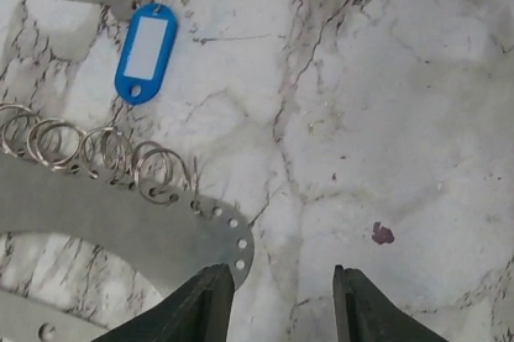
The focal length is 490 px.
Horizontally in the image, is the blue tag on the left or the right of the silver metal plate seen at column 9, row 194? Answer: Right.
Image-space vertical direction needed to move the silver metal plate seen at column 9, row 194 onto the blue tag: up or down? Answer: Up.
